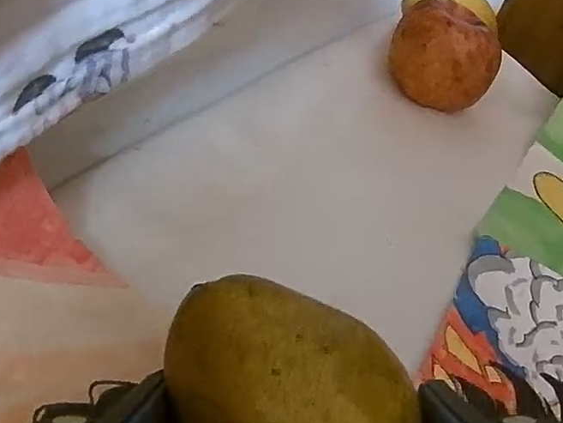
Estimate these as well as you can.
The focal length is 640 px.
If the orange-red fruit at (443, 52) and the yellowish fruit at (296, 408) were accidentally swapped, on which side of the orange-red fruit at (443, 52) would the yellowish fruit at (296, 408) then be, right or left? right
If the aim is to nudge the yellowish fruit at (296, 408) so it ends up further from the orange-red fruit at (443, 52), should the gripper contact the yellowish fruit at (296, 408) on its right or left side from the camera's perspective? right
